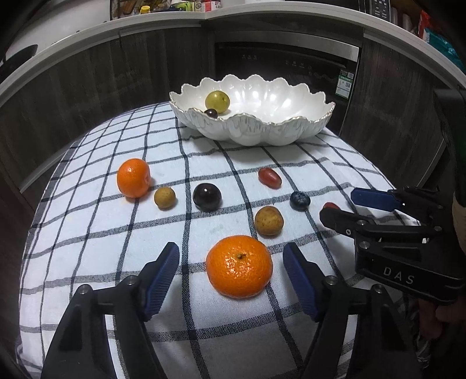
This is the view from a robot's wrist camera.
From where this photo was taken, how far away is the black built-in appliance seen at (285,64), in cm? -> 45.3 centimeters.
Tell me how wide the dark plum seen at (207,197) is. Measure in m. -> 0.028 meters.
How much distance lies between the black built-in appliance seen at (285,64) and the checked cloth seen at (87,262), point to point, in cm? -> 68.9 centimeters.
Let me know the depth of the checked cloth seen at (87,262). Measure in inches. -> 5.1 inches.
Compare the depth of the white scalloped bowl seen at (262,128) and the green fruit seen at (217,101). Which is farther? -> The green fruit.
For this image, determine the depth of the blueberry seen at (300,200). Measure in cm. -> 17.0 centimeters.
